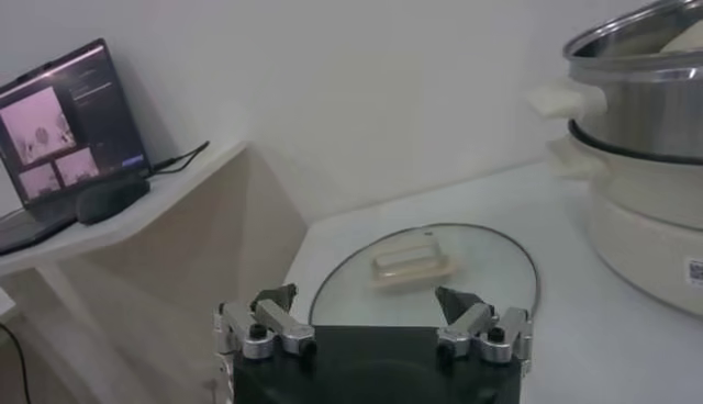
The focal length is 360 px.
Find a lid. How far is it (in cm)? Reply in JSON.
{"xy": [435, 262], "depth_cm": 42.3}
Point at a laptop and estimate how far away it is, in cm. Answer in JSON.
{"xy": [71, 145], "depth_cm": 70.6}
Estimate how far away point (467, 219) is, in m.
0.549
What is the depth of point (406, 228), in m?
0.587
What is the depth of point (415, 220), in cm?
60.2
